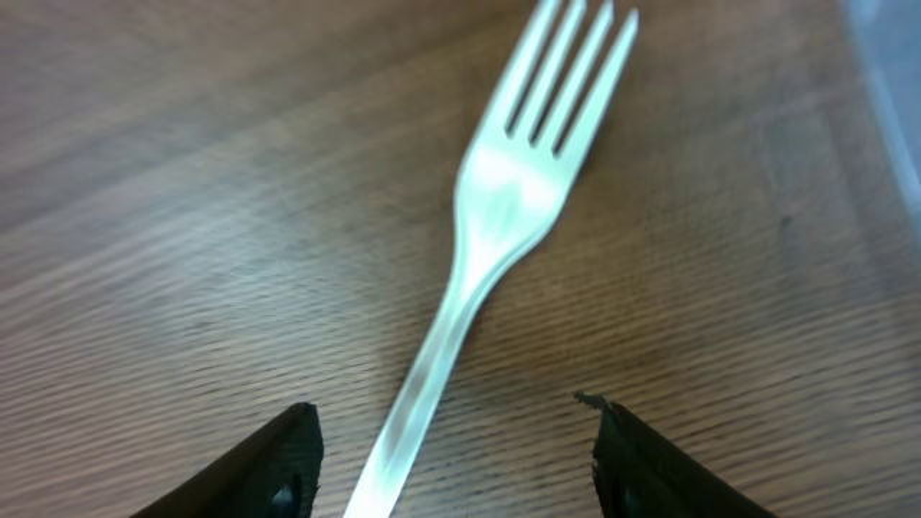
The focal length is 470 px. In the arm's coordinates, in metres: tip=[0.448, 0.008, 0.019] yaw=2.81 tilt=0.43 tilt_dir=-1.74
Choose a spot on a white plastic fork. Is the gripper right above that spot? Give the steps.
White plastic fork: at (520, 166)
Where the gripper would land: (464, 385)
Gap right in the picture ≈ 0.013 m
Gap up in the picture ≈ 0.057 m
Picture right, in the arm's axes = (cos(yaw), sin(yaw)) = (cos(2.81), sin(2.81)) = (-0.946, 0.326)
Picture up, in the arm's axes = (-sin(yaw), cos(yaw)) = (-0.326, -0.946)
Move = gap right × picture right + gap up × picture up = 0.013 × (-0.946, 0.326) + 0.057 × (-0.326, -0.946) = (-0.031, -0.050) m
Target = tip + move = (0.448, 0.008) + (-0.031, -0.050) = (0.417, -0.042) m
Distance to move = √((-0.031)² + (-0.050)²) = 0.059 m
Lined up (within 0.02 m)? 0.059 ≥ 0.02, so no
